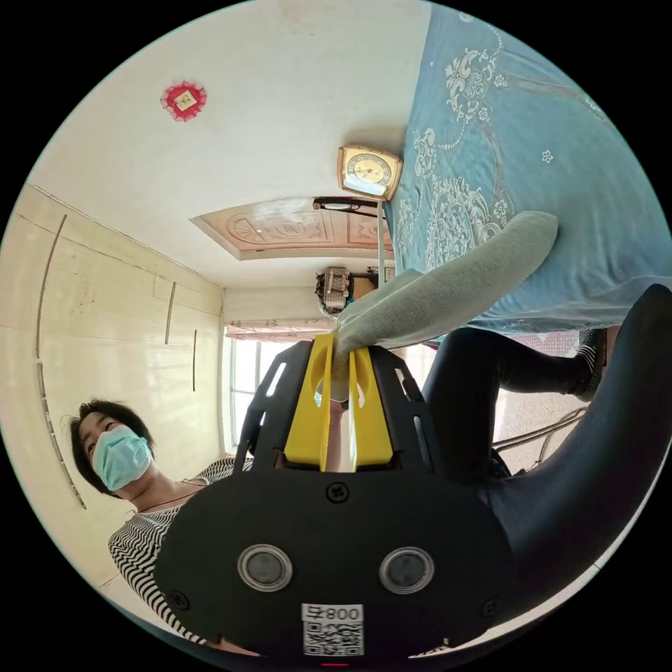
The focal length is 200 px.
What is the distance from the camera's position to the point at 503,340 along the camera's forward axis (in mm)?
330

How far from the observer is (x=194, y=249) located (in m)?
1.74

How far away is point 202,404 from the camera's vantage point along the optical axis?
9.164 feet

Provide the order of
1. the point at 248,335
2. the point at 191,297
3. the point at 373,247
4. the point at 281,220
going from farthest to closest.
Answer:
the point at 248,335 → the point at 191,297 → the point at 373,247 → the point at 281,220

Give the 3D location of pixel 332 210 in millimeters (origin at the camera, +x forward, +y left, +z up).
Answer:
(1214, 40, 951)

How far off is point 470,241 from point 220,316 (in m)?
3.70

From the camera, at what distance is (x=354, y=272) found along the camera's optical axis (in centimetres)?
236.6

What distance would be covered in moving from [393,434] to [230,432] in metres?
4.38

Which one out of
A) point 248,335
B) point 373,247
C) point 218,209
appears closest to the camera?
point 218,209

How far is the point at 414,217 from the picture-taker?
2.095 feet

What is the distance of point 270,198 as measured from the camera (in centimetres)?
108.9

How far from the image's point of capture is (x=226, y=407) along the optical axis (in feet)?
10.90

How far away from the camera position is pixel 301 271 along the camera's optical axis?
2.42 metres

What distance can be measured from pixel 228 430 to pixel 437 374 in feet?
13.74

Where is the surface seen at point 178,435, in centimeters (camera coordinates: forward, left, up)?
(216.2, 239.8, -136.7)

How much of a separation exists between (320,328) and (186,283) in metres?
2.13

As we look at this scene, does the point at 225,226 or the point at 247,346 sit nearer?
the point at 225,226

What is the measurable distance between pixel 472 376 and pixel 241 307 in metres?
3.45

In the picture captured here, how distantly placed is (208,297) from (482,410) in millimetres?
3546

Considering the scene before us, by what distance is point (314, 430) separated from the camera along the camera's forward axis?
68 millimetres

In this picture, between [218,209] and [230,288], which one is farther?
[230,288]

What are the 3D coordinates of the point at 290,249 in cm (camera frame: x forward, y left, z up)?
(200.1, 52.2, 104.7)

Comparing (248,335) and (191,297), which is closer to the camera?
(191,297)
